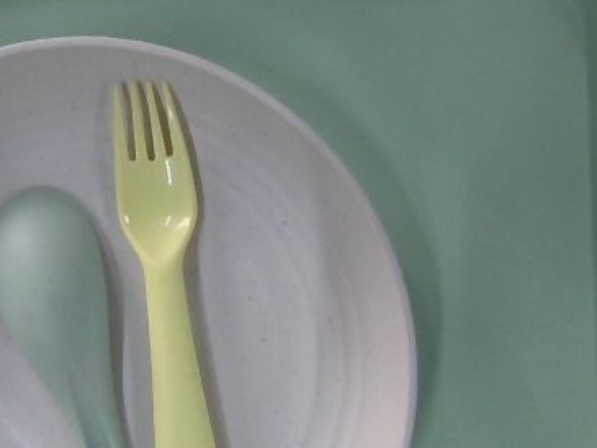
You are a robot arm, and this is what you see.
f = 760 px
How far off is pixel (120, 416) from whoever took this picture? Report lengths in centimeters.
About 23.7 cm.

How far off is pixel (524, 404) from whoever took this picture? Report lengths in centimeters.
About 25.0 cm.

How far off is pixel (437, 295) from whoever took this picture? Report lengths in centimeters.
About 25.0 cm.

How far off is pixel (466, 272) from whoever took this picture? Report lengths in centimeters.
About 25.1 cm.

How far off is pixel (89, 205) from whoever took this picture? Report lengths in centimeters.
About 24.0 cm.

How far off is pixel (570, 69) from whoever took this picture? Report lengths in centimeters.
About 25.7 cm.

